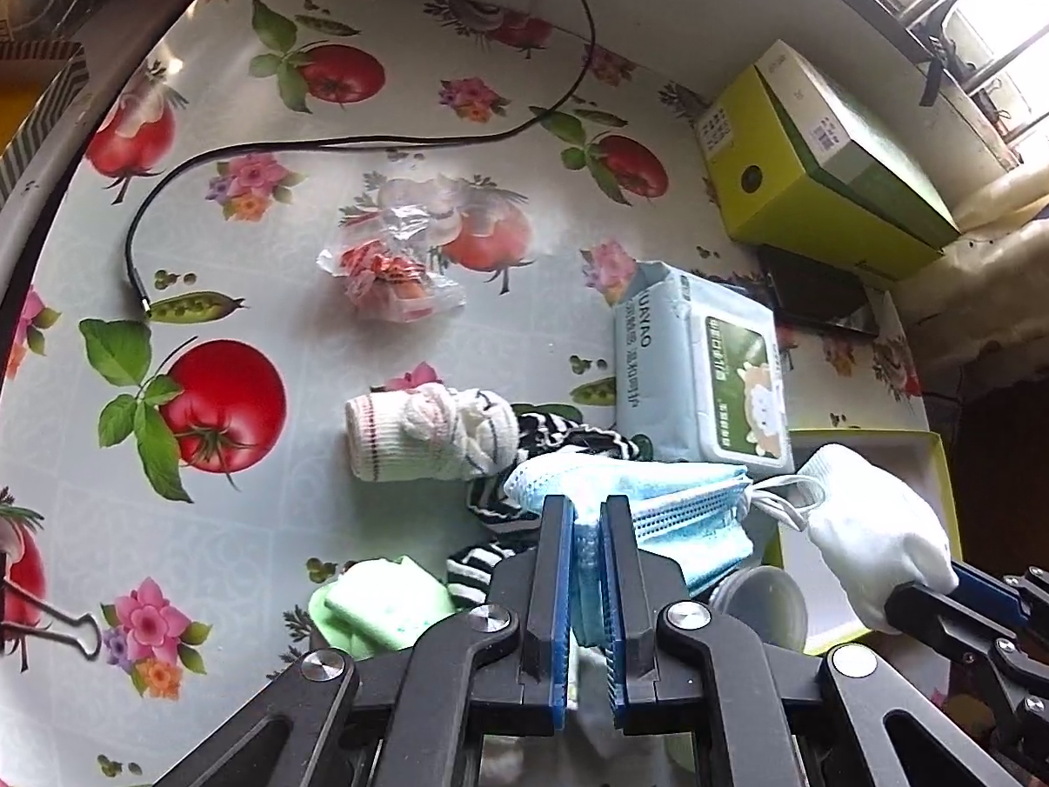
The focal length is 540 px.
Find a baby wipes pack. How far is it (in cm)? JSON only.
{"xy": [696, 347], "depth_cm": 28.7}
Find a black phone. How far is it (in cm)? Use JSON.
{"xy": [811, 292], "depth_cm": 46.5}
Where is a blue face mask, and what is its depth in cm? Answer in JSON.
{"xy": [686, 508], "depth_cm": 15.3}
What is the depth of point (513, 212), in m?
0.344
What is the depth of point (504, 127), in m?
0.370
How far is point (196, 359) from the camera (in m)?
0.218
